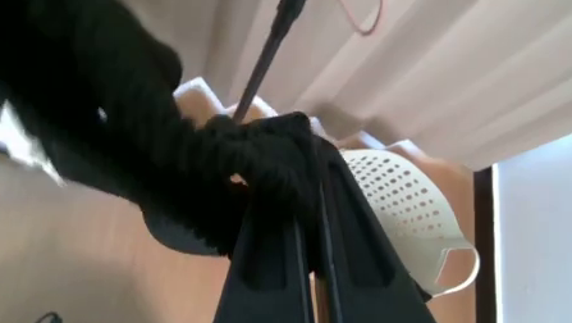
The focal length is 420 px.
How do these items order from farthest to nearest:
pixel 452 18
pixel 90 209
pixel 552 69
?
pixel 90 209 > pixel 552 69 > pixel 452 18

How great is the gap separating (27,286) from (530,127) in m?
1.518

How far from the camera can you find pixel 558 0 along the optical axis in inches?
31.69

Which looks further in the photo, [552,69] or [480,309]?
[480,309]

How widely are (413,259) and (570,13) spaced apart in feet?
2.328

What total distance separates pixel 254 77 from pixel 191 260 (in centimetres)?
69.1

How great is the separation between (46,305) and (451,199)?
1384 millimetres

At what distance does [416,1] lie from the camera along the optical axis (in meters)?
0.884

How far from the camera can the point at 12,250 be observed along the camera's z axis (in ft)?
3.559

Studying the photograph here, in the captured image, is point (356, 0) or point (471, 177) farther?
point (471, 177)

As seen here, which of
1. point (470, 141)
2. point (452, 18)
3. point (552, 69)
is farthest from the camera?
point (470, 141)

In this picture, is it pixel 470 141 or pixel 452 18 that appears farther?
pixel 470 141

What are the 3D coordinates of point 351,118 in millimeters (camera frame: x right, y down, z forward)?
(208, -135, 1328)

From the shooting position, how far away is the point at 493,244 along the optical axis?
145.7cm

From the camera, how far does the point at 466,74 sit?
1065mm

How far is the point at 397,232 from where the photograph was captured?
132.5 cm

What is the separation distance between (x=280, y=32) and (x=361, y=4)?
1.144ft

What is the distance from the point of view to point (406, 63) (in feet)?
3.379

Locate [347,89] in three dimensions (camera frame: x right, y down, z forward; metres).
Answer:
(0.181, -0.211, 1.234)

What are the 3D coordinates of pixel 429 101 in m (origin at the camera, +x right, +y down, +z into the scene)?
(0.416, -0.171, 1.220)

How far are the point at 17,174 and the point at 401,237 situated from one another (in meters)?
1.157

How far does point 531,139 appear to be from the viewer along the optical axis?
52.39 inches

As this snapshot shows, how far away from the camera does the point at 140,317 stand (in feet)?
3.713
